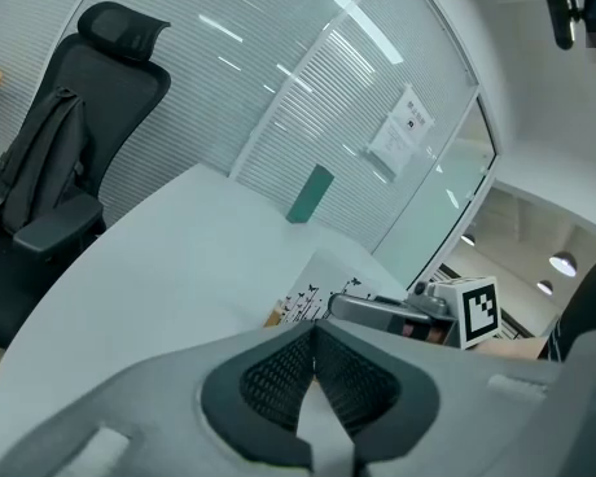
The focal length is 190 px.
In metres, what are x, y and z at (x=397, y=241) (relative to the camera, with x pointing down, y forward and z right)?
(0.033, 1.410, 0.770)

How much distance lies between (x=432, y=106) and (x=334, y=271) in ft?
4.554

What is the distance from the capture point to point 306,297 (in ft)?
0.726

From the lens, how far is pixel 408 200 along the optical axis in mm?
1241

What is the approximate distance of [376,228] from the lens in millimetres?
1271

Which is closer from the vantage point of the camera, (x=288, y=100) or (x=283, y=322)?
(x=283, y=322)

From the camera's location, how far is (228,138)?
30.38 inches

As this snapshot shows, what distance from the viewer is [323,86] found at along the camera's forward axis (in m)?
0.752

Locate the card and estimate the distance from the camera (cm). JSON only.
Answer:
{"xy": [325, 284], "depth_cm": 22.0}

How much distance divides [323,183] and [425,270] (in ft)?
5.325

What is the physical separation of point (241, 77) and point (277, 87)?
6.37 inches

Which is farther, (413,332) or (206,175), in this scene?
(206,175)

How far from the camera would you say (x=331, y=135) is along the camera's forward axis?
34.70 inches

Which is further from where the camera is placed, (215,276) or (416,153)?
(416,153)

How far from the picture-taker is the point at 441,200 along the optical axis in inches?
53.46

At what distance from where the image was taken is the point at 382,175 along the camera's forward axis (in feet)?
3.532

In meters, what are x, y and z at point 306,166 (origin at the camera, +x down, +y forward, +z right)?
(-0.356, 0.927, 0.038)

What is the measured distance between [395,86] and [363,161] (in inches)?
18.82
